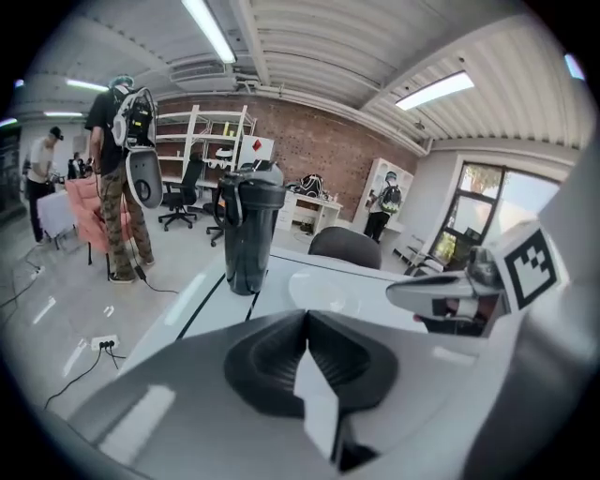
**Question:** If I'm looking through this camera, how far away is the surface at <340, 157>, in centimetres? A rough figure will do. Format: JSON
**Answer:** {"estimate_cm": 265}

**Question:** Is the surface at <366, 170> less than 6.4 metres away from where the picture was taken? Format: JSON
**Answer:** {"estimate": true}

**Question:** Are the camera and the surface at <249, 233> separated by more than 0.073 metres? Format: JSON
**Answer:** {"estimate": true}

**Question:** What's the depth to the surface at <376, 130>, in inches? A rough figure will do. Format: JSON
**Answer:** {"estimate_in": 90}

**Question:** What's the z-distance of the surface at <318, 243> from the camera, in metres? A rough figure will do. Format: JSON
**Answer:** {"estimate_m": 0.78}

